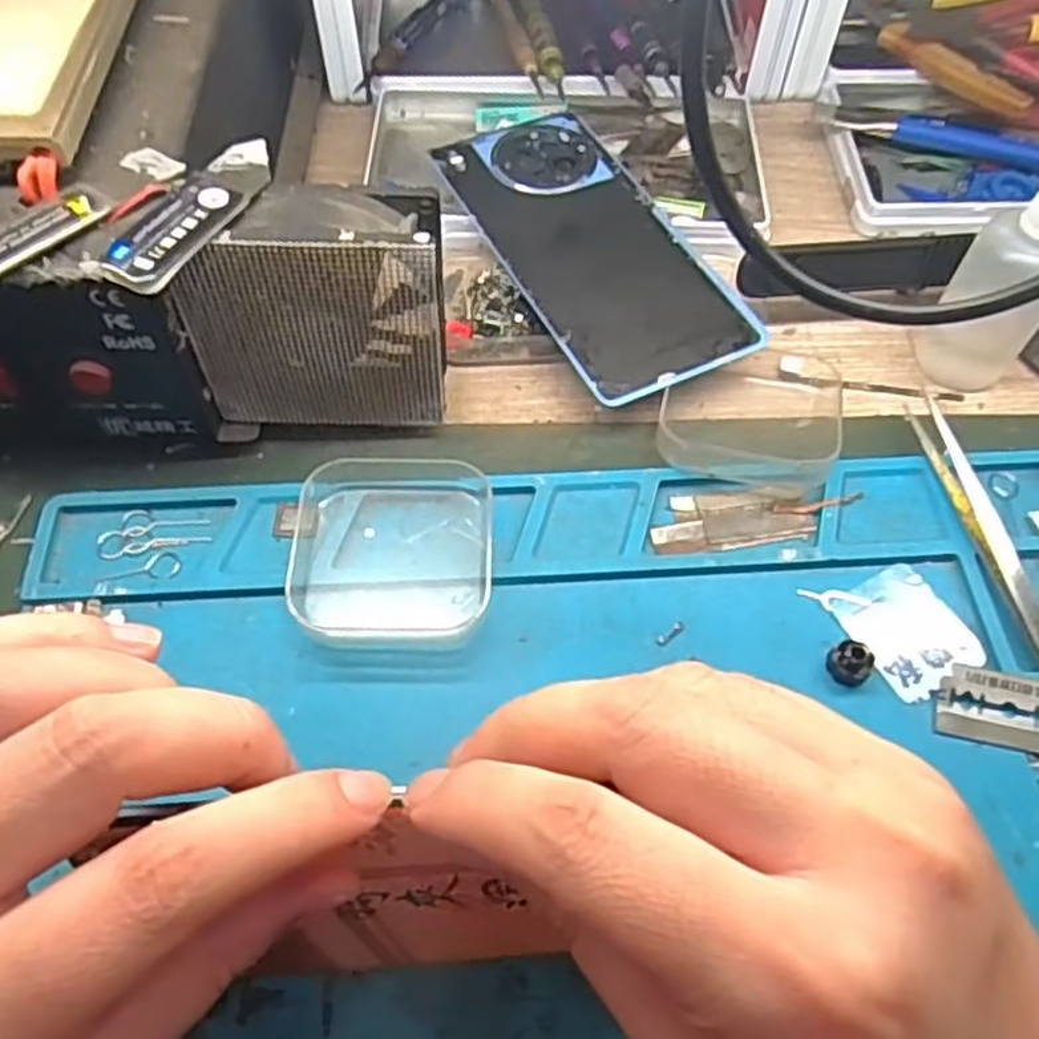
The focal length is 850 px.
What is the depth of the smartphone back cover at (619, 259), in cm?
34.5
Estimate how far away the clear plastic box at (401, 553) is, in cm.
28.0
